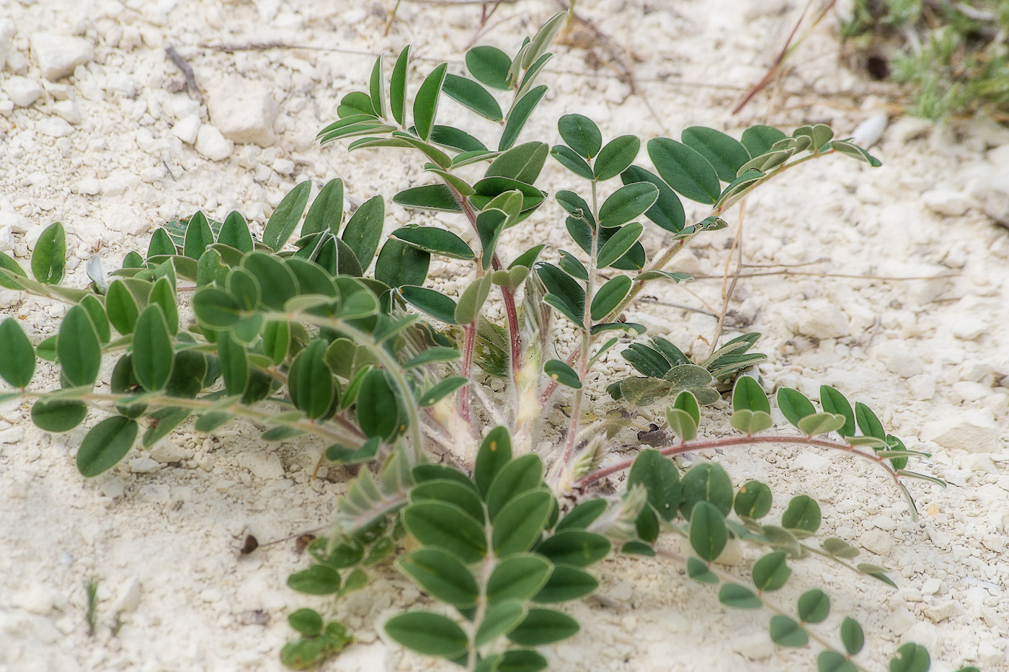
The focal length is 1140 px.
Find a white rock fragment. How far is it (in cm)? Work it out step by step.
Position in the image: (965, 431)
Endpoints: (921, 430), (998, 433)
Size in pixels = √((998 - 921)² + (433 - 430)²) = 77 px
True size ≈ 1.7 cm
Distance from the camera = focal length · true size / size in pixels = 1140 · 1.7 / 77 = 25.2 cm
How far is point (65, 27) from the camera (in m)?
0.285
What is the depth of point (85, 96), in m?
0.278
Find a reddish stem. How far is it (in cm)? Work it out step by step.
Position in the image: (741, 441)
Endpoints: (577, 484), (883, 459)
Size in pixels = √((883 - 577)² + (484 - 459)²) = 307 px
True size ≈ 5.7 cm
Distance from the camera = focal length · true size / size in pixels = 1140 · 5.7 / 307 = 21.2 cm
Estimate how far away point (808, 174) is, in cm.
32.3
